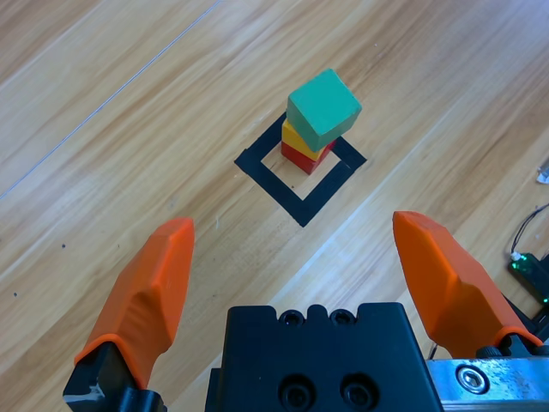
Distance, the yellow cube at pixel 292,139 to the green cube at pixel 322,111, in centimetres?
6.1 centimetres
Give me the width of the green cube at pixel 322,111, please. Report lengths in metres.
0.051 metres
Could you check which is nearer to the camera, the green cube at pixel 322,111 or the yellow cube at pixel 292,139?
the green cube
